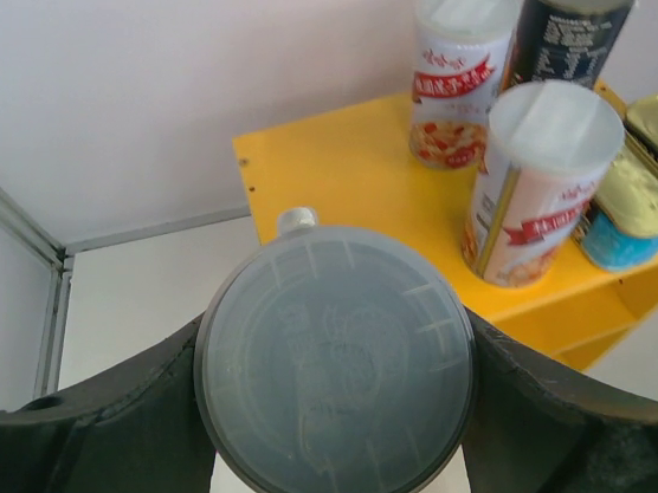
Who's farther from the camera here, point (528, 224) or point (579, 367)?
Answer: Point (579, 367).
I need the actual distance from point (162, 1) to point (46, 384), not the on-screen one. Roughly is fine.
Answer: About 57 centimetres.
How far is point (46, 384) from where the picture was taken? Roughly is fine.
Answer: About 71 centimetres.
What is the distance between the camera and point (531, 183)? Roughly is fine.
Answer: About 23 centimetres.
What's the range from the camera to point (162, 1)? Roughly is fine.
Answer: About 54 centimetres.
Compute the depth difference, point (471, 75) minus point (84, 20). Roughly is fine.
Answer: About -24 centimetres.
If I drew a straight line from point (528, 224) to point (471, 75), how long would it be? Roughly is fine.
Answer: About 11 centimetres.
